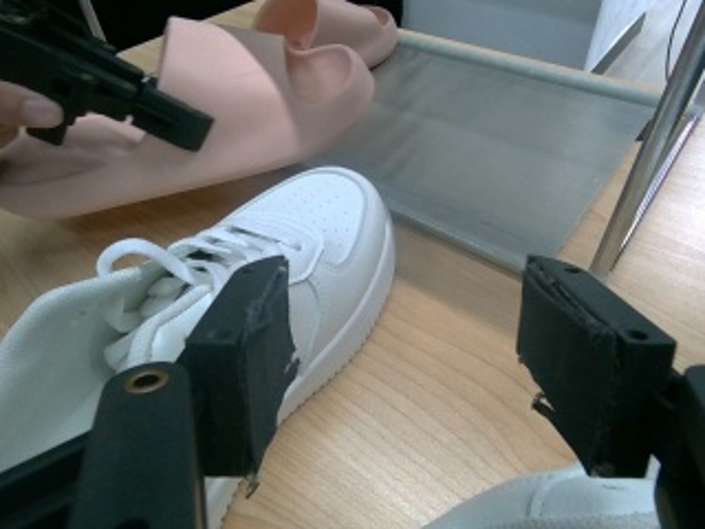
The camera sees point [459, 455] at a depth of 218 mm.
The direct distance between point [631, 435] and point [393, 430] works out to 166 mm.
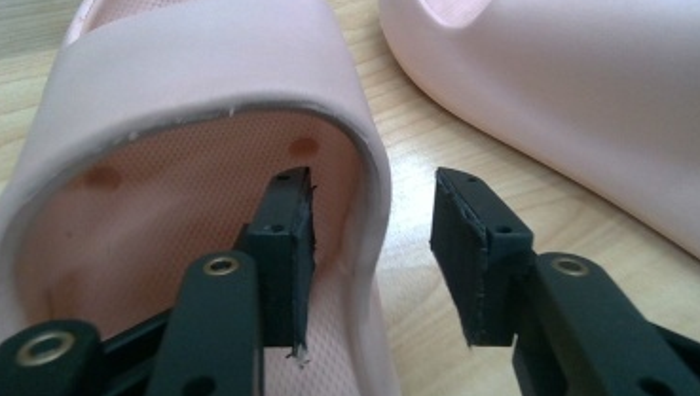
The camera sees point [348, 268] at a depth of 122 mm.
The direct distance between point [348, 268] and point [14, 69] works out to 158 mm.
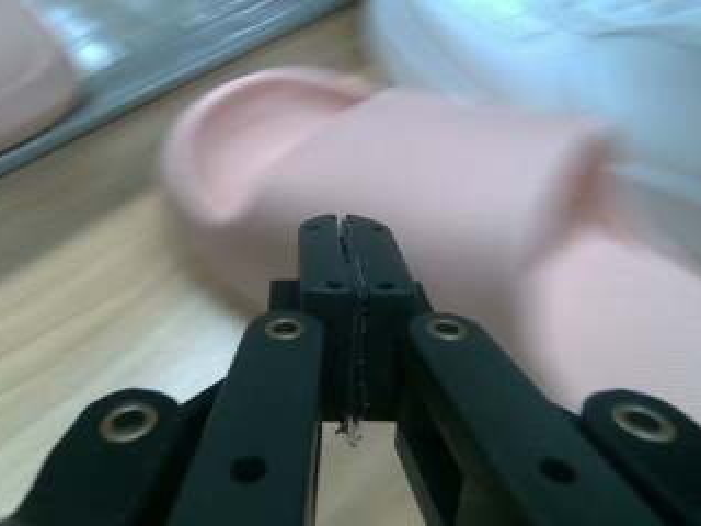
The camera sees point [115, 329] at a depth of 164 mm.
The direct distance between point [115, 329] and point [375, 353] works out to 120 mm.
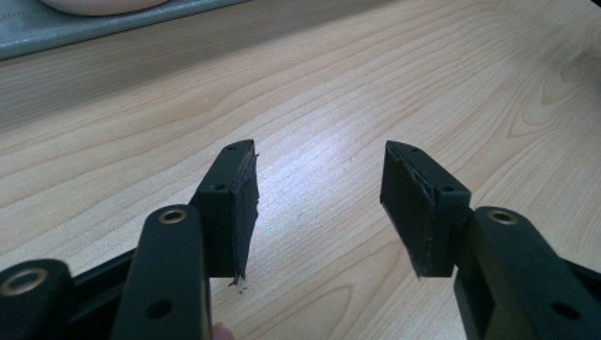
The camera sees point [367, 262] at a depth of 155 mm.
The direct distance between point [142, 326] and point [367, 262] works out to 124 mm.
